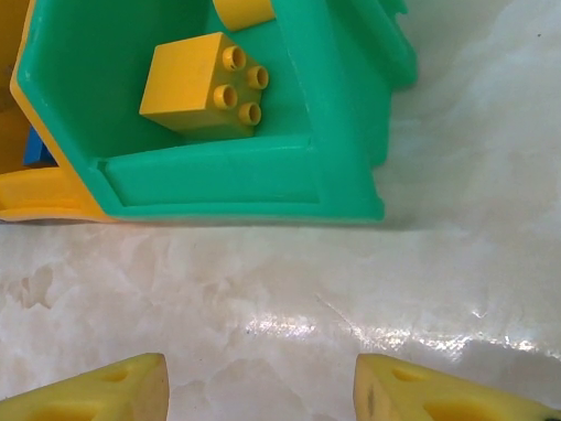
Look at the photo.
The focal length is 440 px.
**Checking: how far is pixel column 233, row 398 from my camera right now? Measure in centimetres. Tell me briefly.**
Its depth is about 16.6 cm.

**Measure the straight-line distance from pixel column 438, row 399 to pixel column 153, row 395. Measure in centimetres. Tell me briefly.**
Just about 5.1 cm.

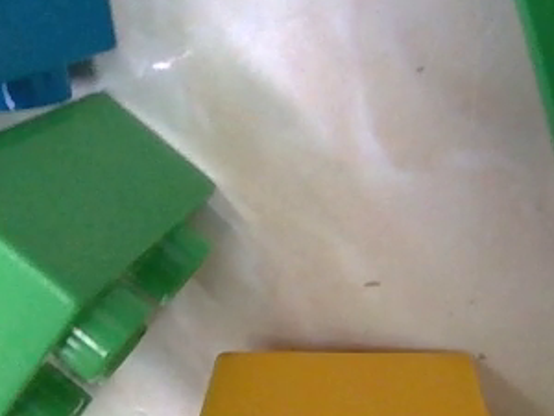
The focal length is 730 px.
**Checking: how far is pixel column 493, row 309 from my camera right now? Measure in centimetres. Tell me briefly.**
Its depth is about 8.6 cm.

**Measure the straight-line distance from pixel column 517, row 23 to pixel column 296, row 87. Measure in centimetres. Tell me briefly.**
Just about 2.5 cm.

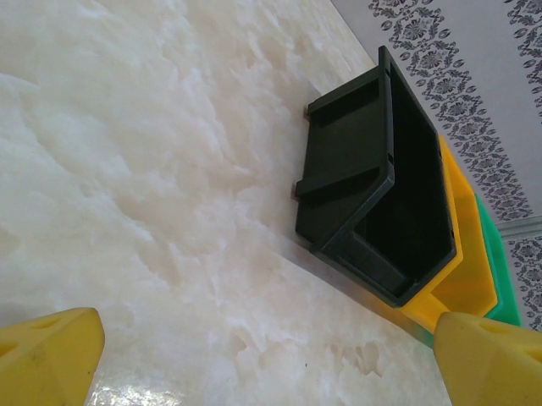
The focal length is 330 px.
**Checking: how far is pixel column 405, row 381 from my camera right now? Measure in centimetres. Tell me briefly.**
Its depth is about 31.5 cm.

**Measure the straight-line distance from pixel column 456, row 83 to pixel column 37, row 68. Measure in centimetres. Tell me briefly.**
Just about 56.9 cm.

